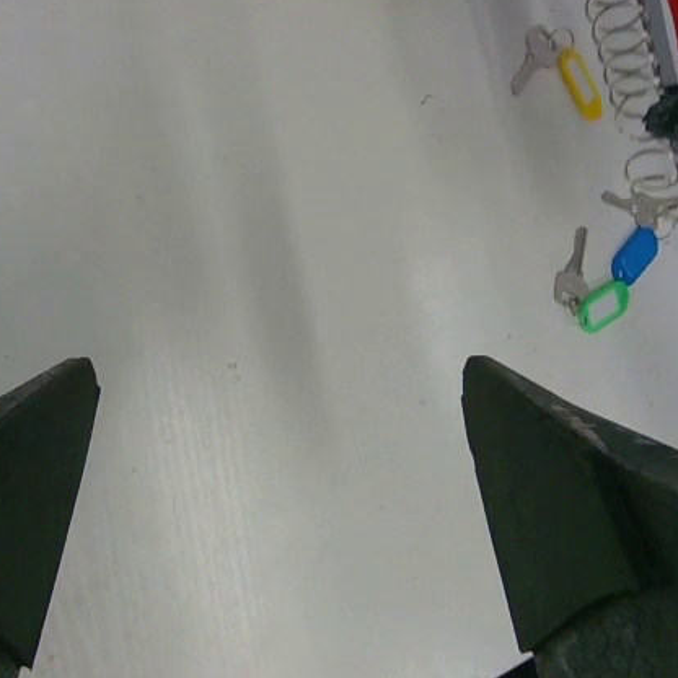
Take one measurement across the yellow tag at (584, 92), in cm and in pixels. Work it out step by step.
True size ≈ 4.7 cm
Edge pixels: (564, 50), (597, 117)
Size in pixels = √((597 − 564)² + (117 − 50)²) = 75 px
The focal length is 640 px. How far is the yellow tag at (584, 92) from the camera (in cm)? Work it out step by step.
Distance = focal length × true size ÷ size in pixels = 640 × 4.7 ÷ 75 = 40.1 cm
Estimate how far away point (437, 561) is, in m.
0.316
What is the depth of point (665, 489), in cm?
7.4
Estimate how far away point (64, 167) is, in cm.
25.1
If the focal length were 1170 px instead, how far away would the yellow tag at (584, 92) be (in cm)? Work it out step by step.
Distance = focal length × true size ÷ size in pixels = 1170 × 4.7 ÷ 75 = 73.3 cm
